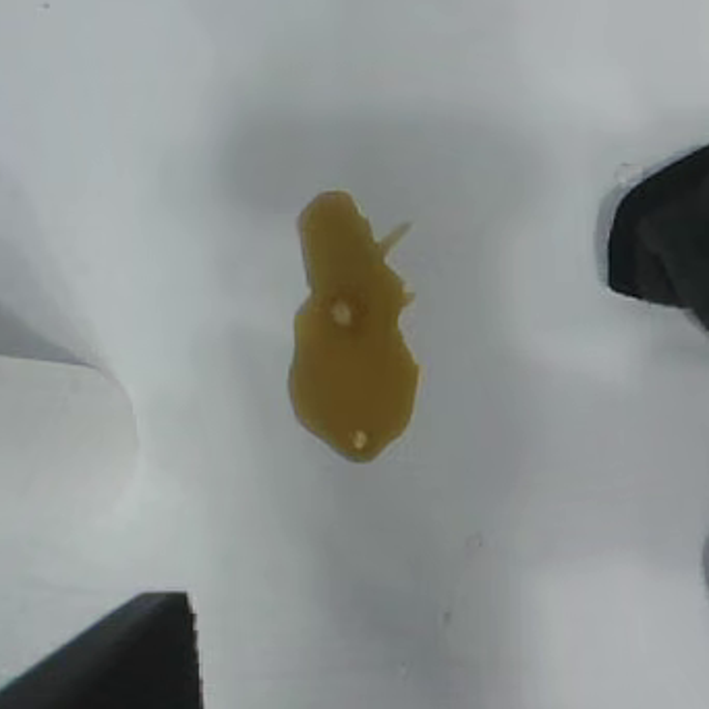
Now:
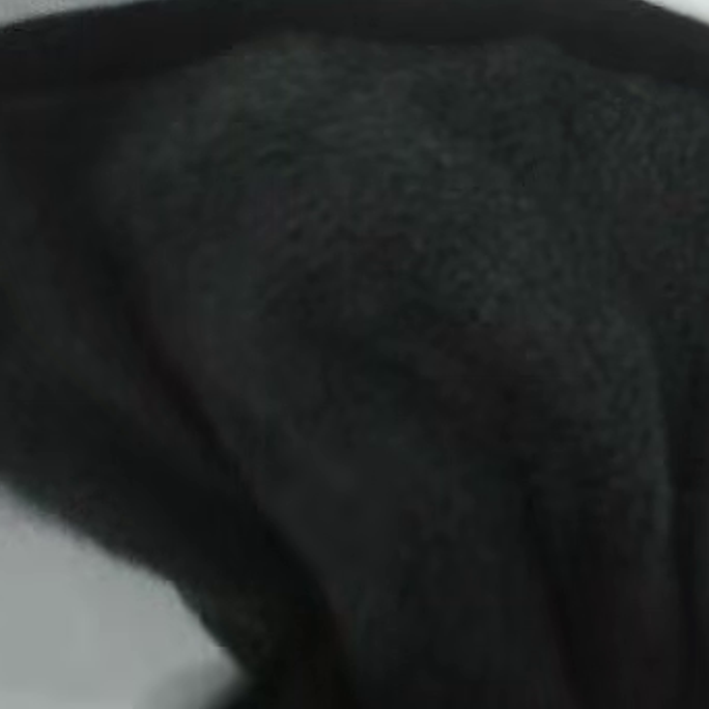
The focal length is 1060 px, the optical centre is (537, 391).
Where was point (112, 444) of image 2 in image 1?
out of view
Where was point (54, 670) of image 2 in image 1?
[695, 460]
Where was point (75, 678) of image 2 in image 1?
[705, 465]
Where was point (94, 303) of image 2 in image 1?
out of view
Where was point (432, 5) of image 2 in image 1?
out of view
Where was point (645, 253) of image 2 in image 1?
out of view
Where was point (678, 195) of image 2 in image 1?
out of view
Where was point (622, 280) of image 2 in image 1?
out of view
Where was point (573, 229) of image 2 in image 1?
out of view
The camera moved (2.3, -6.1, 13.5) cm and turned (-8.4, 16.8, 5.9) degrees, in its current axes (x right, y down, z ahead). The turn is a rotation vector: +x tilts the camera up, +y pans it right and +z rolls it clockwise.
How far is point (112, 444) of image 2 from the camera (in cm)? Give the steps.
In image 1: out of view, so can't triangulate
Estimated depth ~ 12.8 cm
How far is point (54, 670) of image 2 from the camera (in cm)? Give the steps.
In image 1: (695, 460)
Lens distortion: small
Without the rotation = (695, 460) rotated by (8.4, -16.8, -5.9) degrees = (380, 303)
Disparity in y = 303 - 670 = -367 px
Pixels from centre = 303 - 391 = -88 px
Depth = (focal length * move down - pixels from centre * move ahead) / disparity = (1060 * (-6.1) - (-88) * 13.5) / (-367) = (-6466 - (-1188)) / (-367) = -5278 / (-367) = 14.4 cm
